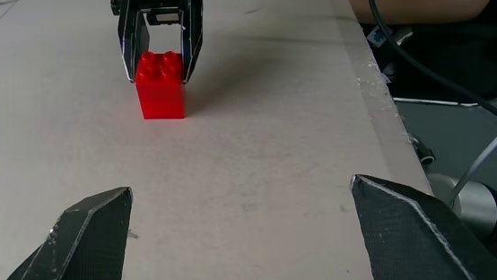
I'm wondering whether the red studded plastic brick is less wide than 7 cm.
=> Yes.
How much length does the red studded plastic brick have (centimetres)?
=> Lengthwise, the red studded plastic brick comes in at around 4.6 cm.
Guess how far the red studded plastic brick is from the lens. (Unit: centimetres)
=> From the lens, the red studded plastic brick is about 24.7 cm away.
